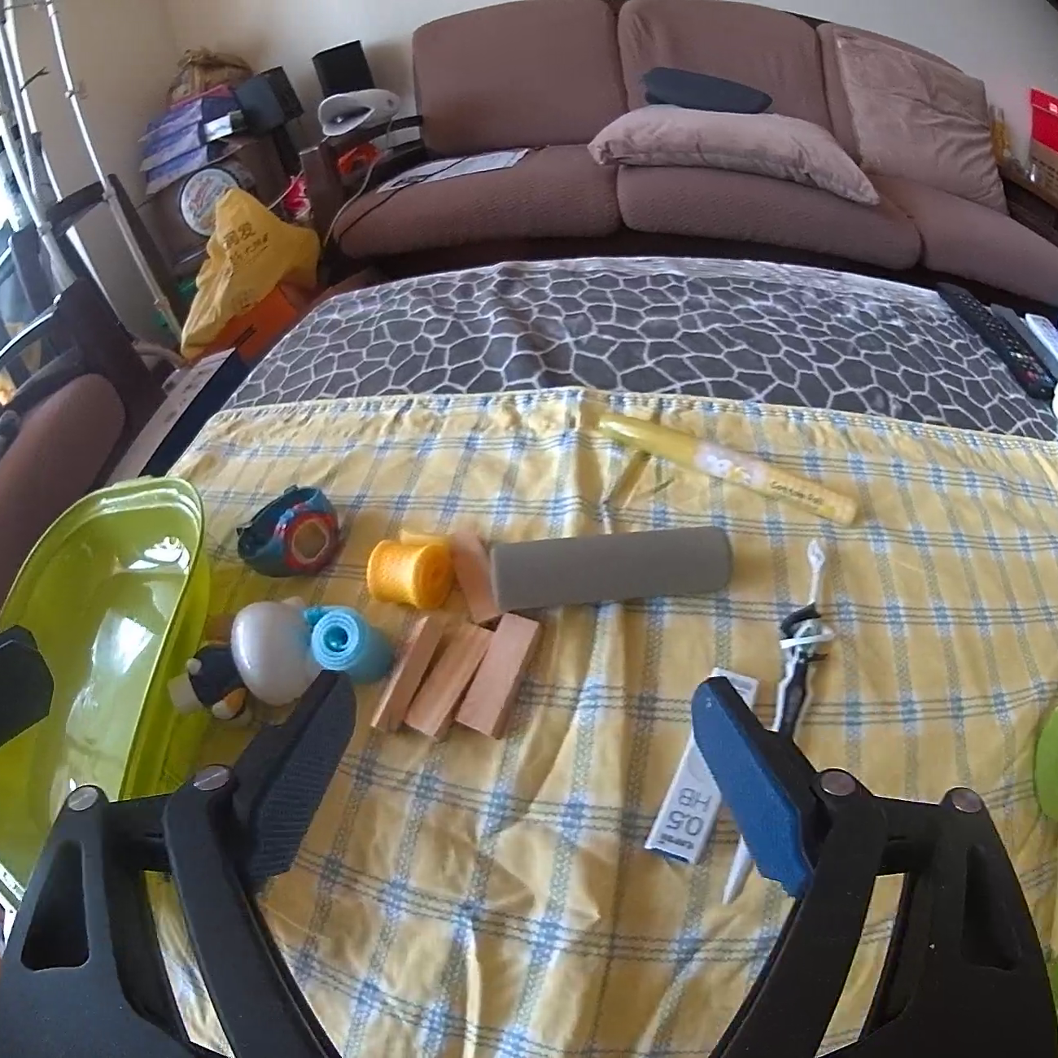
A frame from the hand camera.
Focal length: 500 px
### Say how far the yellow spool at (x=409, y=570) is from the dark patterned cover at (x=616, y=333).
252 millimetres

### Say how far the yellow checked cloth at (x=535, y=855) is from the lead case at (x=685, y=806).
56 millimetres

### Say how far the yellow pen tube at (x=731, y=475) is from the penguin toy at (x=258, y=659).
237 millimetres

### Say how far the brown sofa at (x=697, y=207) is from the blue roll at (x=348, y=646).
910 millimetres

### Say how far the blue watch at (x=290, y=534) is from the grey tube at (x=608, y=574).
155 millimetres

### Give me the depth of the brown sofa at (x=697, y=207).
713 millimetres

